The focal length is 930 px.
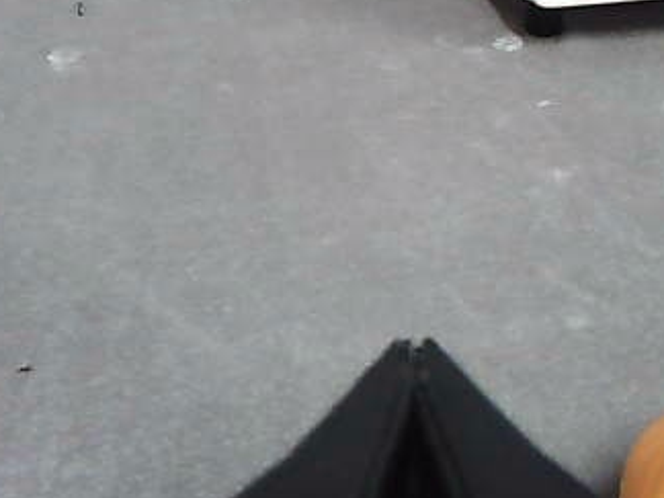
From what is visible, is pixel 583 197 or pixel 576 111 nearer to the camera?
pixel 583 197

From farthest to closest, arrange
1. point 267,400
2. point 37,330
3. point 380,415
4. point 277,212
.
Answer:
1. point 277,212
2. point 37,330
3. point 267,400
4. point 380,415

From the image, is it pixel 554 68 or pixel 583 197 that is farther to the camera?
pixel 554 68

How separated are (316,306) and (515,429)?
0.686 ft

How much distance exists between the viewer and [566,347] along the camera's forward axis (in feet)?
0.953

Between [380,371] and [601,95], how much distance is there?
1.050ft

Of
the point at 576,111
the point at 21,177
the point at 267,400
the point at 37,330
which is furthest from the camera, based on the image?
the point at 576,111

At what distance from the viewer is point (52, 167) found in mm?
375

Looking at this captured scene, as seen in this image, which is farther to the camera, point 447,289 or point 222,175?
point 222,175

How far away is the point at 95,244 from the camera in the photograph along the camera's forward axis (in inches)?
13.30

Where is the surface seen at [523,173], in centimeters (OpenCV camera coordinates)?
(7.6, -3.0, 36.2)

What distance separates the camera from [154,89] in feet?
1.377

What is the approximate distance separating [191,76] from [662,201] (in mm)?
216

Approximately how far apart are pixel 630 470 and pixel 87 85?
30.3cm

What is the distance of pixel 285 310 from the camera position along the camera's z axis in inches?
12.13

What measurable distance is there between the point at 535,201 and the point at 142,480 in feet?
0.571

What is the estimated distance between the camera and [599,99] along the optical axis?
40.3 centimetres

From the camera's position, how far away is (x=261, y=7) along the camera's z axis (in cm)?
48.4

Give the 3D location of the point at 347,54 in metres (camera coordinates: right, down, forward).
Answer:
(0.007, -0.093, 0.442)

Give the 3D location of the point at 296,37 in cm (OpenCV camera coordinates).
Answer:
(-1.8, -10.4, 45.6)

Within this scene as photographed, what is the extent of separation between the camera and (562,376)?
0.924 feet

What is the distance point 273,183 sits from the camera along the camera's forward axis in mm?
363

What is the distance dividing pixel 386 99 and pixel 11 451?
0.215 m
